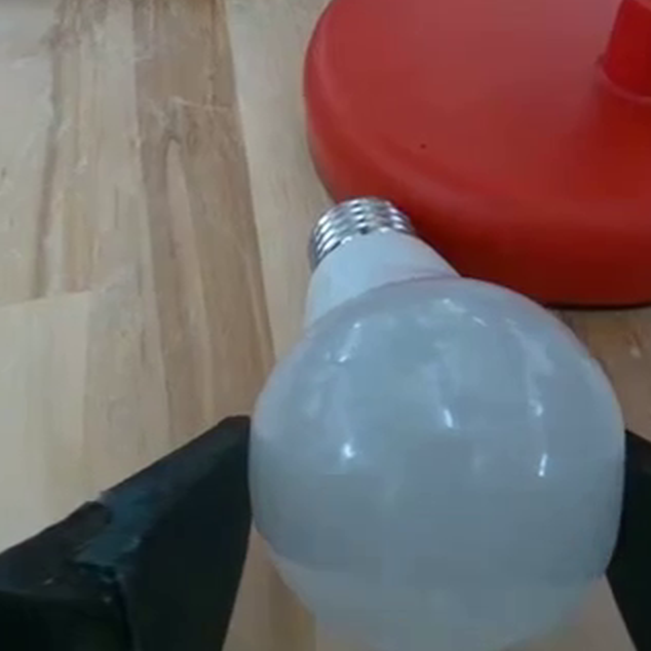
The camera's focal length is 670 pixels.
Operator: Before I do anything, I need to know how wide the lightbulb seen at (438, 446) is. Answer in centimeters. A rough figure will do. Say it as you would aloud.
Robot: five centimetres
